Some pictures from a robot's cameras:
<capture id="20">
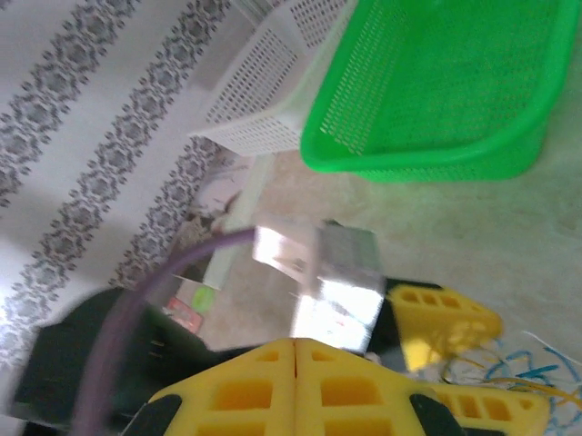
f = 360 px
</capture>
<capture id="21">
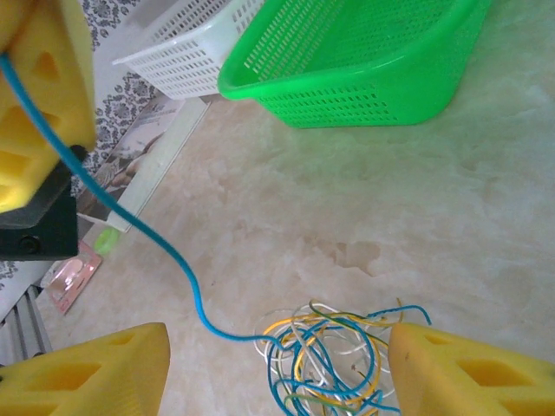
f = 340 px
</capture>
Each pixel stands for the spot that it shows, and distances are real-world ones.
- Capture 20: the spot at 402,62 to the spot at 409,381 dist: 52.1 centimetres
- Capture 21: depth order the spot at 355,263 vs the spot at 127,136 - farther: The spot at 127,136
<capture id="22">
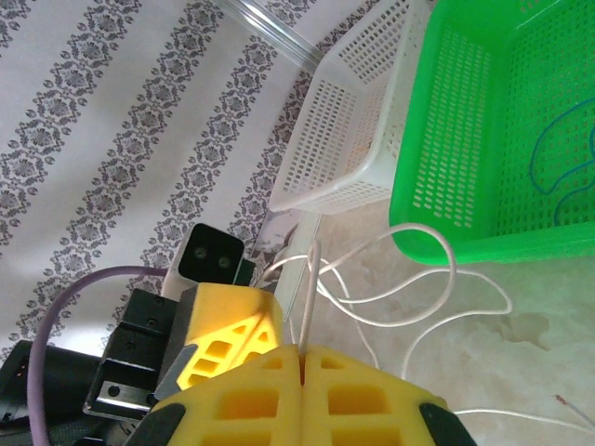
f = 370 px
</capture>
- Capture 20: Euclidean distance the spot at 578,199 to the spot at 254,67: 55.7 centimetres
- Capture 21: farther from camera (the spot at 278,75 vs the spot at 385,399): The spot at 278,75
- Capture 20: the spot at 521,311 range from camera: 28.0 centimetres
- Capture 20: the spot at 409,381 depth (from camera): 6.8 centimetres
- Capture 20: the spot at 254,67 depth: 66.8 centimetres
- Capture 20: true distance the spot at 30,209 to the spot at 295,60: 55.0 centimetres
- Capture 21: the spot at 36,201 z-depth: 8.8 centimetres
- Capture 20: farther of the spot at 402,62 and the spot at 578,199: The spot at 402,62
